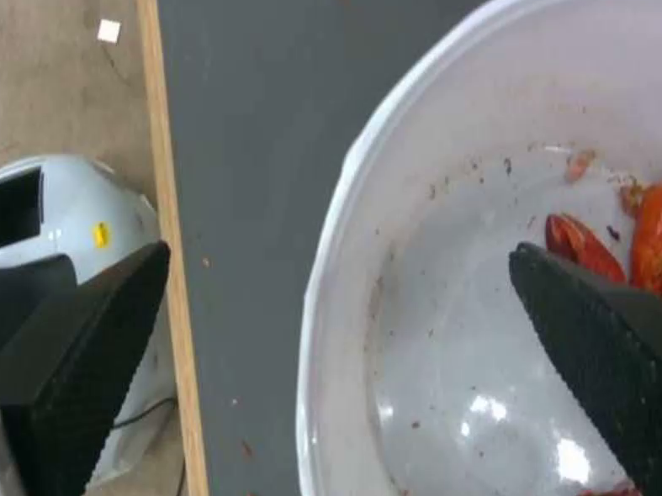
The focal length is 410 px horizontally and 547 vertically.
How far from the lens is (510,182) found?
23.9cm

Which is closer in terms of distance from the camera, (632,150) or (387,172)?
(387,172)

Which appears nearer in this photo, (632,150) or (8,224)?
(632,150)

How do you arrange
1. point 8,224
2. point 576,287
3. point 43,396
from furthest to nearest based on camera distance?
point 8,224
point 576,287
point 43,396

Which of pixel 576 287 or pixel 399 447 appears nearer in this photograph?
pixel 576 287

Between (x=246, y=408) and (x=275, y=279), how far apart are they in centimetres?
6.2

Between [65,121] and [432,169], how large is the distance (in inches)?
47.94

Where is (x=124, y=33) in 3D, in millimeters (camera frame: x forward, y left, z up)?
(1110, 581, 454)

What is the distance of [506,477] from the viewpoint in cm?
22.8

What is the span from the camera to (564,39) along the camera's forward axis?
174mm

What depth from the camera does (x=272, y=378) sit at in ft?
0.806

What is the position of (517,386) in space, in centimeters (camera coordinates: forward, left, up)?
(23.1, -10.3, -5.7)

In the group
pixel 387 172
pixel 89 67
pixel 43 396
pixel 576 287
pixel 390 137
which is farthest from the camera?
pixel 89 67

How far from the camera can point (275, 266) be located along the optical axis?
0.822 feet

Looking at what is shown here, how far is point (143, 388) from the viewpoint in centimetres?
81.8

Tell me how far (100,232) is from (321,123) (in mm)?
735

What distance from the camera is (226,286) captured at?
0.831 ft

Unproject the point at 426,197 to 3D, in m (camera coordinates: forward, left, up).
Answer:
(0.243, -0.055, 0.022)

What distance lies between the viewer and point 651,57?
0.551ft

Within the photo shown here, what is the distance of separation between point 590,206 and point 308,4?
0.618ft

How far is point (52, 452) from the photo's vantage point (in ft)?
0.221

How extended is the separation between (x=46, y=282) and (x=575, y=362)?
3.042 ft

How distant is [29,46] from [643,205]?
146.3 centimetres
